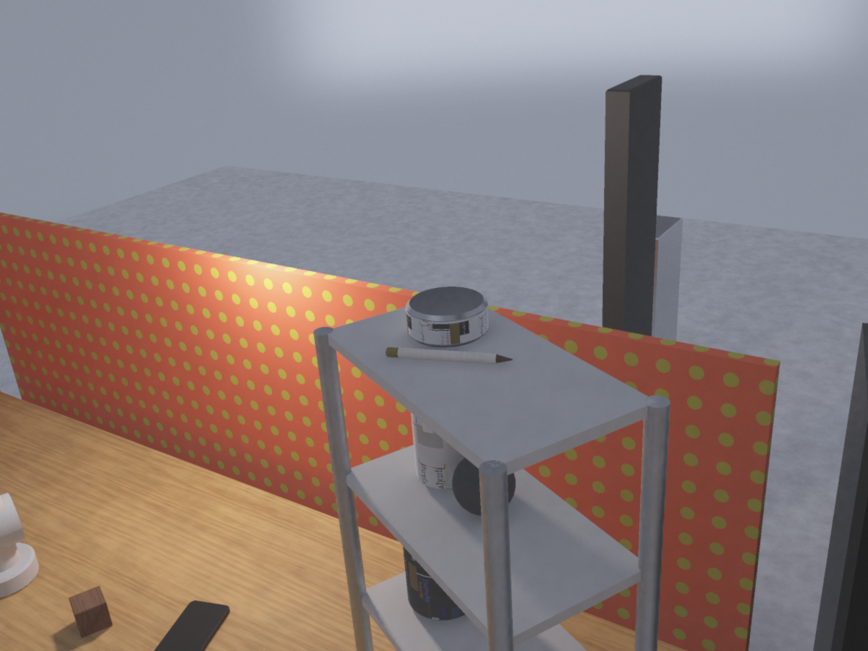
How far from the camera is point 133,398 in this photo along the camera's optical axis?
1.891 m

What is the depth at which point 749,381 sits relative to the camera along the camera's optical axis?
108.0 centimetres

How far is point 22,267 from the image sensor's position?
1937mm

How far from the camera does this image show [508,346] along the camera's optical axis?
872 mm

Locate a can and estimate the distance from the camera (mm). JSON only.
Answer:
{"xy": [447, 316], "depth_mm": 865}

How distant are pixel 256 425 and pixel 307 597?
0.419 meters

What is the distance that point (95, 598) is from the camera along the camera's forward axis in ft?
4.346

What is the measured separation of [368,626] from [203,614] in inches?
14.20

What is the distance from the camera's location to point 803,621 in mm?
2242

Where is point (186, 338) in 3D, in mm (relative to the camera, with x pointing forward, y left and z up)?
(1699, 482, -25)

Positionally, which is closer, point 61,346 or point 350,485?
point 350,485

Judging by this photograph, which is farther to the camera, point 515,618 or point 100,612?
point 100,612

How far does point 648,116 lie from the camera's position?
1903mm

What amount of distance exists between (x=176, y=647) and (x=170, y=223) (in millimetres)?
4916

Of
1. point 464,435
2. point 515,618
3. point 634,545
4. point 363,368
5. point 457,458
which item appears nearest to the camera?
point 464,435

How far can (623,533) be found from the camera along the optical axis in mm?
1283

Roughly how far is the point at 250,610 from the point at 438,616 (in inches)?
17.44

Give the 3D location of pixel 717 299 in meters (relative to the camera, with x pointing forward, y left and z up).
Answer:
(4.128, -1.342, 0.125)
